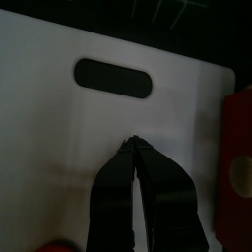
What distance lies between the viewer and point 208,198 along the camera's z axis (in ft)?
0.592

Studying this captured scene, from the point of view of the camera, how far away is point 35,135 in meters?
0.169

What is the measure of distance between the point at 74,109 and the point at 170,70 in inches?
4.70

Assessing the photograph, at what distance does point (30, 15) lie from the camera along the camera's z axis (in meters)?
0.175

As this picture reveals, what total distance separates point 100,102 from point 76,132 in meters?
0.037

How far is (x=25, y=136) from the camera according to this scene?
0.168 metres

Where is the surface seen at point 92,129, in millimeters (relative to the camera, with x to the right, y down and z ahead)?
(-37, 3, 177)

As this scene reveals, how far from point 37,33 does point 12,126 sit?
8.4cm

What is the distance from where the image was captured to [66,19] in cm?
17.9

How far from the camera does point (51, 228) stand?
0.535 feet

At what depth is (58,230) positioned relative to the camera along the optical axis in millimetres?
164

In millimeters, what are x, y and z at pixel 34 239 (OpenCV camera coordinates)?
(-95, 90, 162)

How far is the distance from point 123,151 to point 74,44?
12.4 centimetres

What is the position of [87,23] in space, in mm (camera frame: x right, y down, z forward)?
(-45, -91, 181)

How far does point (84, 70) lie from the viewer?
0.583ft

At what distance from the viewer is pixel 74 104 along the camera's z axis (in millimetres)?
175

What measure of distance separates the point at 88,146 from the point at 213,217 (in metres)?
0.157

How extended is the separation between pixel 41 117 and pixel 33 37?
0.070 meters
